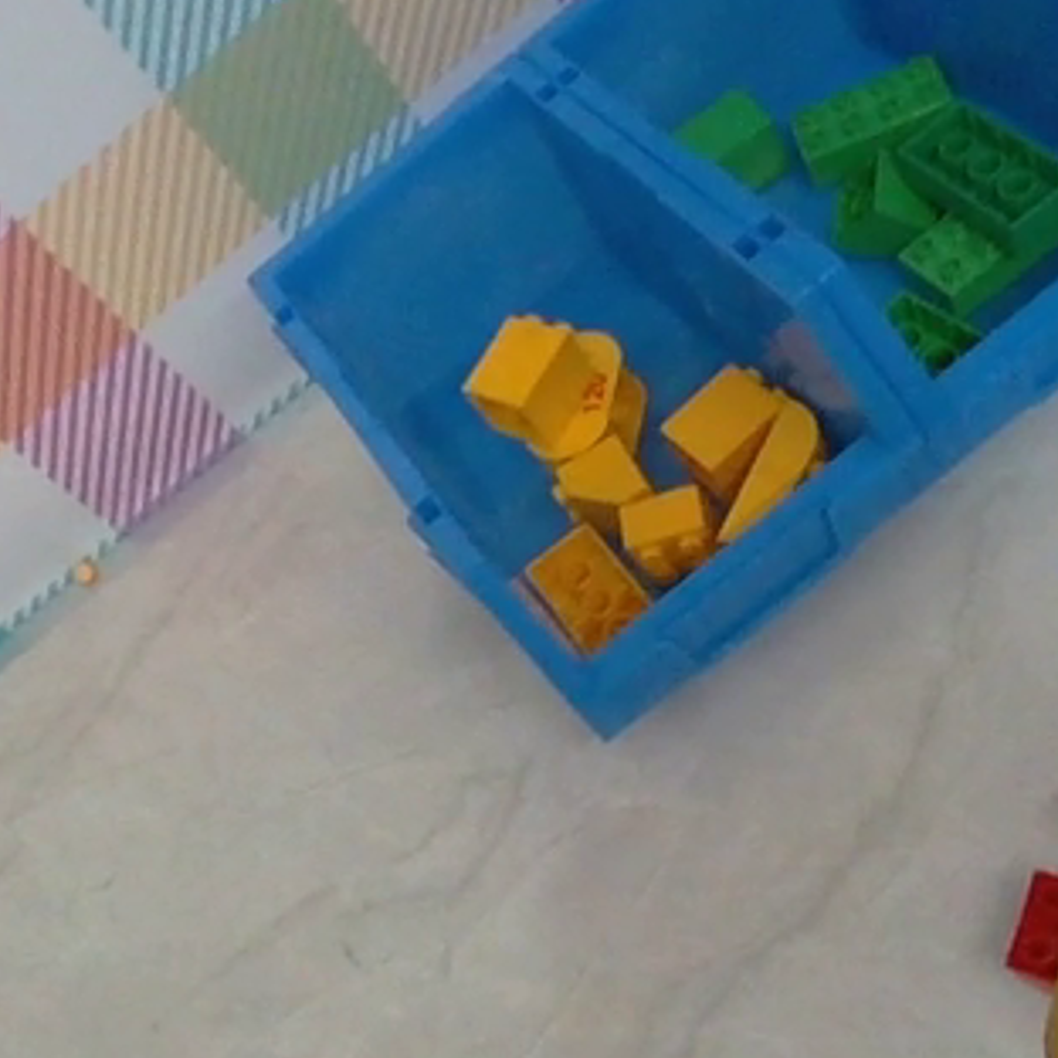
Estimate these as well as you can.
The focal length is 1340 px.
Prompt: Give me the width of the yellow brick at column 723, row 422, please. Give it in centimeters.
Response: Approximately 4.5 cm.

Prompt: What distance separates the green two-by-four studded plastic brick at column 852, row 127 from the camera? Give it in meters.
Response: Approximately 0.569 m.

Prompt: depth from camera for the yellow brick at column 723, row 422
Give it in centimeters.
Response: Approximately 51.6 cm.

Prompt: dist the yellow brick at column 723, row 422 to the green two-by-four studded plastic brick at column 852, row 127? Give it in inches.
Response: Approximately 6.2 in.

